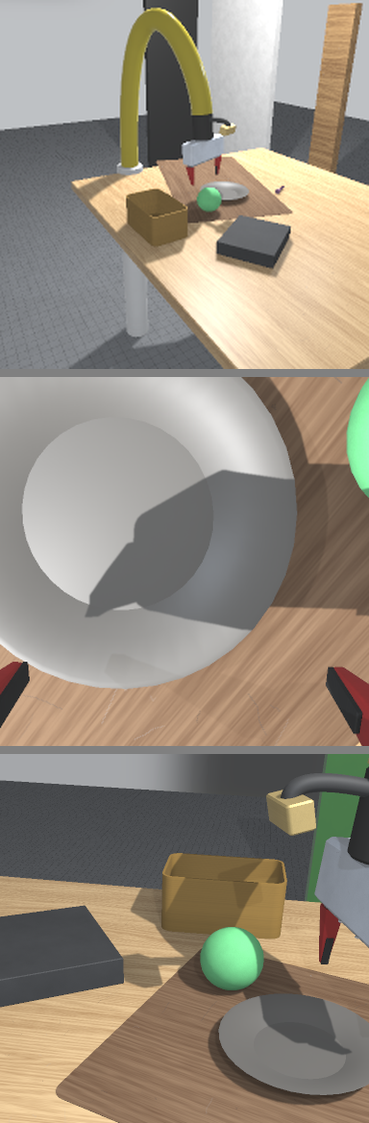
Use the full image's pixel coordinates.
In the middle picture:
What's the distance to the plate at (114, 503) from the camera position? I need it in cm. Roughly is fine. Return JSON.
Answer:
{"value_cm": 19}
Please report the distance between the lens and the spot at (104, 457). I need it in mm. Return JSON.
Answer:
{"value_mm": 188}
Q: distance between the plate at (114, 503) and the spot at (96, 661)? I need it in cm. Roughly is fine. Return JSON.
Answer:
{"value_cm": 7}
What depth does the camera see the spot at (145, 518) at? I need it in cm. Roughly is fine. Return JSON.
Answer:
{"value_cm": 19}
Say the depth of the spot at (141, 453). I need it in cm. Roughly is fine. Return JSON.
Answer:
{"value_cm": 19}
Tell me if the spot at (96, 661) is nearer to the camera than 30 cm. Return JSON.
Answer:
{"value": true}
